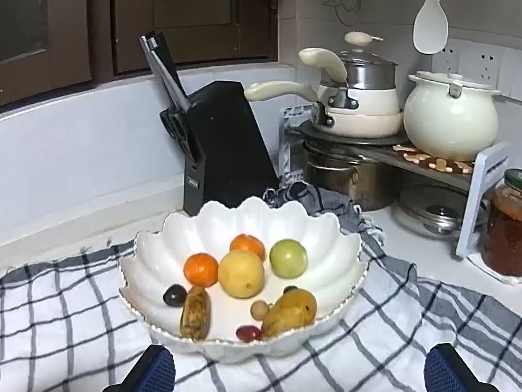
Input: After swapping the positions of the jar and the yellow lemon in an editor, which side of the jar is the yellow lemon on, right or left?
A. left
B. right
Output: B.
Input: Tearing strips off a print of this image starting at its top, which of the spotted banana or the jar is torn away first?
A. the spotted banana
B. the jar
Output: B.
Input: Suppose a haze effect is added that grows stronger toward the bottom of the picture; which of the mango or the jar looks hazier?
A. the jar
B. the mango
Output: B.
